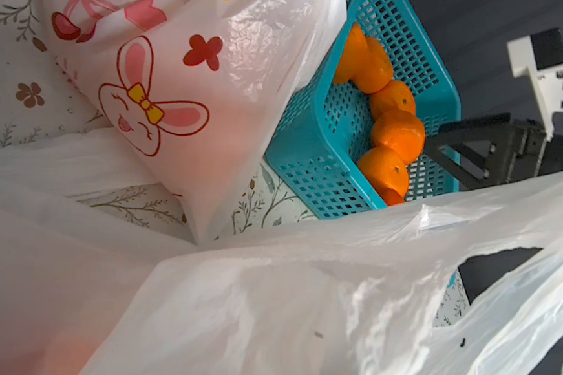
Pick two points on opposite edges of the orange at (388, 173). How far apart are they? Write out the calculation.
Real span ≈ 6.8 cm
Edges: (367, 152), (407, 191)
Span in the image = √((407 − 367)² + (191 − 152)²) = 56 px
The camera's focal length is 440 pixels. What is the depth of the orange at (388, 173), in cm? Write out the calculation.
Depth = focal length × real span ÷ span in the image = 440 × 6.8 ÷ 56 = 53.4 cm
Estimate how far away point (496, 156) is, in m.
0.364
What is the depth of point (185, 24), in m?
0.271
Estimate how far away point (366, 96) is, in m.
0.659
